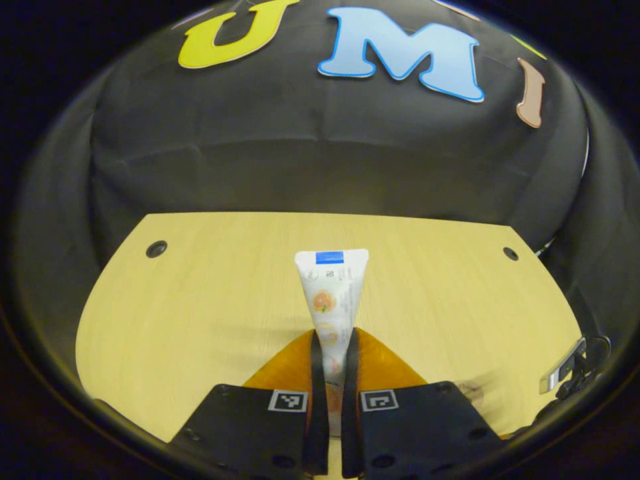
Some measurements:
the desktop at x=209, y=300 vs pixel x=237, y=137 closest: The desktop at x=209, y=300
